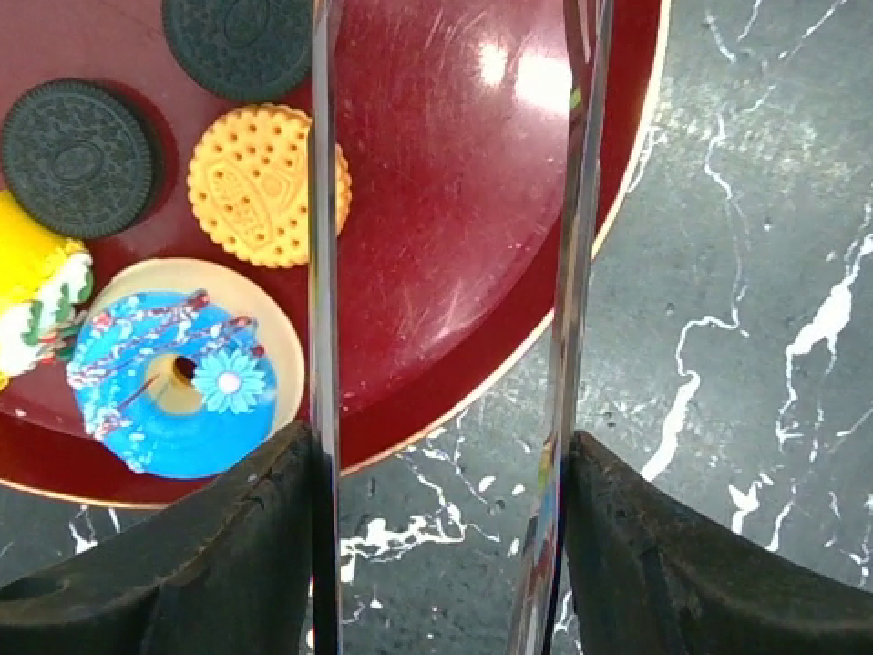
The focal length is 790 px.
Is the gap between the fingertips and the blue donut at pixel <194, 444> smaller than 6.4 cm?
No
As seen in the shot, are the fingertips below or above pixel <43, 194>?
Below
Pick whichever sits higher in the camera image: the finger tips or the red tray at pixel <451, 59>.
The red tray at pixel <451, 59>
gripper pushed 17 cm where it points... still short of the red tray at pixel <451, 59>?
No
